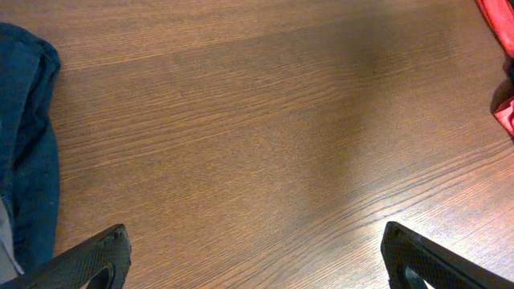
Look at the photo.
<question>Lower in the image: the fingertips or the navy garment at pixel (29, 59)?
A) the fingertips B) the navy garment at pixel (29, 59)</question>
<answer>A) the fingertips</answer>
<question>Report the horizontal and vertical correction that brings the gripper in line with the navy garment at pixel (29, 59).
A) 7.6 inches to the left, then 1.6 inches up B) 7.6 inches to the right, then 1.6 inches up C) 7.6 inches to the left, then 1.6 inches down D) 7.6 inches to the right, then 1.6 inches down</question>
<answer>A) 7.6 inches to the left, then 1.6 inches up</answer>
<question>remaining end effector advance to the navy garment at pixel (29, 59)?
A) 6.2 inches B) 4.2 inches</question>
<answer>A) 6.2 inches</answer>
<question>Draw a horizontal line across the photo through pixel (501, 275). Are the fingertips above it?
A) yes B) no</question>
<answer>A) yes</answer>
